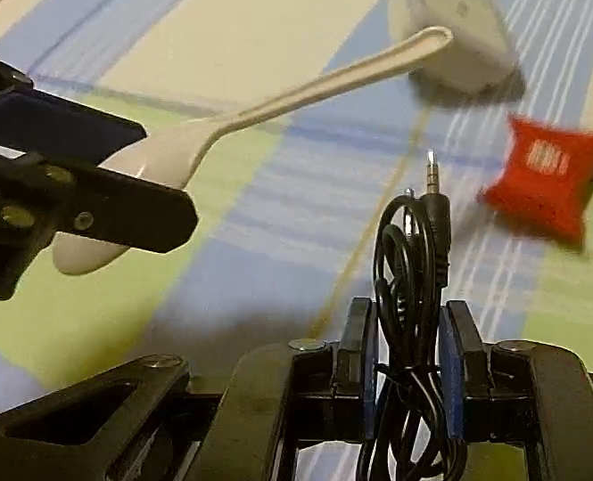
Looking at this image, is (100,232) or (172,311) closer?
(100,232)

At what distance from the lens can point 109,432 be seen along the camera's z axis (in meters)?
0.075

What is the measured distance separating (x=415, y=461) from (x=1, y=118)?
145 mm

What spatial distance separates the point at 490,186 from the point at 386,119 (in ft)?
0.264

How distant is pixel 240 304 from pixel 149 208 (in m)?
0.112

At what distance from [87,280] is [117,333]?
0.038 metres

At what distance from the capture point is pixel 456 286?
0.846ft

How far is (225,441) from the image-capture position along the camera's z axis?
7.3 centimetres

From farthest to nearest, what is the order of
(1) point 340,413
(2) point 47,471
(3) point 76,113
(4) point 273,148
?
(4) point 273,148 → (3) point 76,113 → (1) point 340,413 → (2) point 47,471

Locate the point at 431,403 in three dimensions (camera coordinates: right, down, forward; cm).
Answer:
(2.5, 3.2, 12.6)

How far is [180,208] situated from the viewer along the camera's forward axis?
0.582ft

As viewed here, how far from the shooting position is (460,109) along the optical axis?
1.053 ft

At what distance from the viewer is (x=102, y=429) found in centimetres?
7.5

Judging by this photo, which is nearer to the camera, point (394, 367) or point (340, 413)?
point (340, 413)

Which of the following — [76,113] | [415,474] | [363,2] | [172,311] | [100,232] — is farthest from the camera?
[363,2]

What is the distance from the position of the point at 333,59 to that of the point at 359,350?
0.955ft

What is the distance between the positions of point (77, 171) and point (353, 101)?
0.216 meters

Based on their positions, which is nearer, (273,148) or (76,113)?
(76,113)

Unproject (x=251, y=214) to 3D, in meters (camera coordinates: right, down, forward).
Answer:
(-0.021, -0.012, 0.309)

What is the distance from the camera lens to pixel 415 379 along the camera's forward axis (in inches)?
5.05

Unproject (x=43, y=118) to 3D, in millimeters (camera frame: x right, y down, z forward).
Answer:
(-76, -34, 186)

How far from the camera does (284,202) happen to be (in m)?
0.309

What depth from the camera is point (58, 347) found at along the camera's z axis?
28.0 cm
